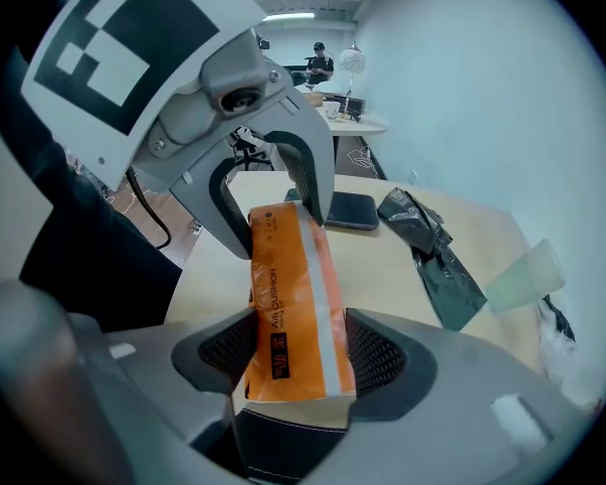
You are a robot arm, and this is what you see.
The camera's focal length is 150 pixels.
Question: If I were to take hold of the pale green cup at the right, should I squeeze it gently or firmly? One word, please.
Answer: Gently

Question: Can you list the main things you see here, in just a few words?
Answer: Grippers, orange package, black plastic, cup, table, lamp, person

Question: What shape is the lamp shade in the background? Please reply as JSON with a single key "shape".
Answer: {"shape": "round"}

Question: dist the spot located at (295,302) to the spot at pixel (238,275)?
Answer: 132 mm.

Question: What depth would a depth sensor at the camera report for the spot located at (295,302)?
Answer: 97 mm.

